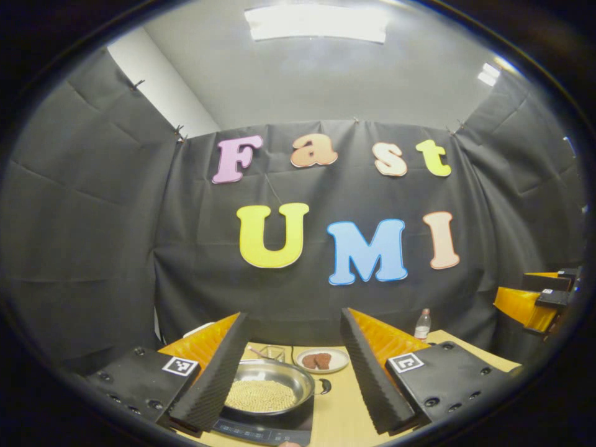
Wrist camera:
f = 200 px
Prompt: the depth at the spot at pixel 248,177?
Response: 1.063 m.

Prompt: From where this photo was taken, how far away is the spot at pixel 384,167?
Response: 1.018 m.

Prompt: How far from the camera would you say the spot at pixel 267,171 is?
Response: 1.064 m.

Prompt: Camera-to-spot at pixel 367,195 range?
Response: 0.980 m.

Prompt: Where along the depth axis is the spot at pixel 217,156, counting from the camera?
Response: 1.135 m.

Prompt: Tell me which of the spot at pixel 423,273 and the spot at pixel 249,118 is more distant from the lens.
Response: The spot at pixel 249,118.

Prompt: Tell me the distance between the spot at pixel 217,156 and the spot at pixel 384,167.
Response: 1.023 m.

